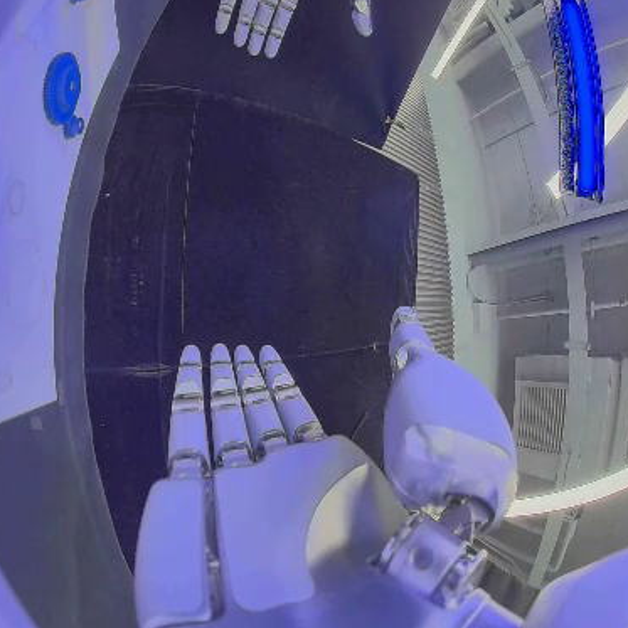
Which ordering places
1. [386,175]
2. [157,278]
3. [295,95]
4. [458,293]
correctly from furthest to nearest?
1. [458,293]
2. [386,175]
3. [295,95]
4. [157,278]

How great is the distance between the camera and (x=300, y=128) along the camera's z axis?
0.809 metres

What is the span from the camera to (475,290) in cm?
153.1

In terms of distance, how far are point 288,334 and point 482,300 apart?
1.682 m

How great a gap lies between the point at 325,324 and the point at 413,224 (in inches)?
25.65

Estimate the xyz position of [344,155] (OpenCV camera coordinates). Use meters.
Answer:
(0.126, -0.555, 0.898)

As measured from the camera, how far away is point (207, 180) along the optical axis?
2.241 ft

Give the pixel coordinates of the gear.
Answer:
(63, 90)

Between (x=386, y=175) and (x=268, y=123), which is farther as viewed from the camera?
(x=386, y=175)

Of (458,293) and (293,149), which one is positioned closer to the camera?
(293,149)

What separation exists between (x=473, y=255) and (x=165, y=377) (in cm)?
199.0

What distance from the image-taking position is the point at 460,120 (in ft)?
5.431

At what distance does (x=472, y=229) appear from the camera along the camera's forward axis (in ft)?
5.091

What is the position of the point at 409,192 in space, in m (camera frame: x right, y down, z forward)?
(0.505, -0.517, 1.075)

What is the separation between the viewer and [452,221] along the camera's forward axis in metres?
1.408

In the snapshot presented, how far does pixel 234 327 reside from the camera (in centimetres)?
75.2

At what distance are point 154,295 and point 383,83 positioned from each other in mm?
1156

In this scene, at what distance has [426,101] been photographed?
1395 millimetres
